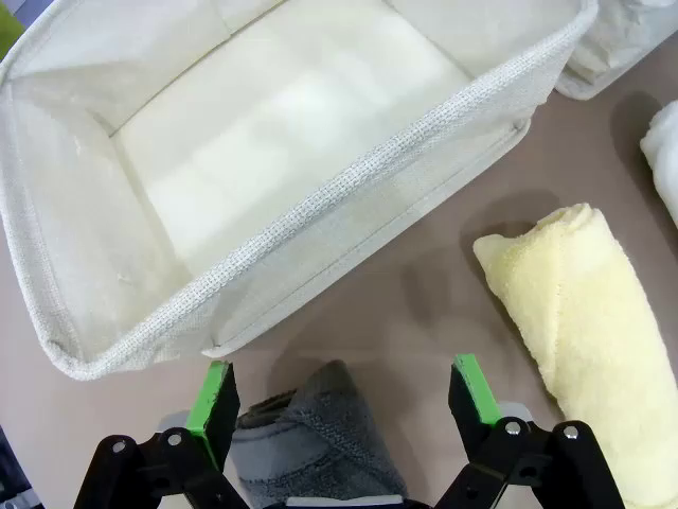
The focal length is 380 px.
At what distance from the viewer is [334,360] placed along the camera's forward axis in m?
0.238

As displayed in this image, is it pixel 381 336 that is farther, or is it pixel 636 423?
pixel 381 336

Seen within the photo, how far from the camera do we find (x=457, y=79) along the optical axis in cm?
24.2

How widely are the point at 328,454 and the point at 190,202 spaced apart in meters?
0.191

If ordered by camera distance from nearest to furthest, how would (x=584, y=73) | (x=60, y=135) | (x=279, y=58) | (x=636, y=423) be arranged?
(x=636, y=423) → (x=60, y=135) → (x=584, y=73) → (x=279, y=58)

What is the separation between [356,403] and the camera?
0.585 ft

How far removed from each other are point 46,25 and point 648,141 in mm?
401

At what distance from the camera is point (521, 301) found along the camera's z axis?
18.5 cm

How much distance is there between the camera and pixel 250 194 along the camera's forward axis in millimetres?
253

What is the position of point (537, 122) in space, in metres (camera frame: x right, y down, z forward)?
(0.142, -0.098, 0.236)

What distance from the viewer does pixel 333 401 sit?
0.568 ft

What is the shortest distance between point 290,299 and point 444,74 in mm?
188

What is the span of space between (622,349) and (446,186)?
0.467ft

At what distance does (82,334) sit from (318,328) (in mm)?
144

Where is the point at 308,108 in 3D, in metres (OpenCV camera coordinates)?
(-0.021, -0.107, 0.256)

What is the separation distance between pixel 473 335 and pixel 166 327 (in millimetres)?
181

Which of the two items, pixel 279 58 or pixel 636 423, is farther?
pixel 279 58

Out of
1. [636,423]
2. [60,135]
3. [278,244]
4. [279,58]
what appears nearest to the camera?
[278,244]

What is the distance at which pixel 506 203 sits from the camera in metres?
0.234

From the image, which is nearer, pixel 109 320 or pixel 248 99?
pixel 109 320

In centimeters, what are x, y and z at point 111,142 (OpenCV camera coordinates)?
(-18.5, -9.6, 26.6)

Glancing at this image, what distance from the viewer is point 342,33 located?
0.260m

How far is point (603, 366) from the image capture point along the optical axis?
157mm
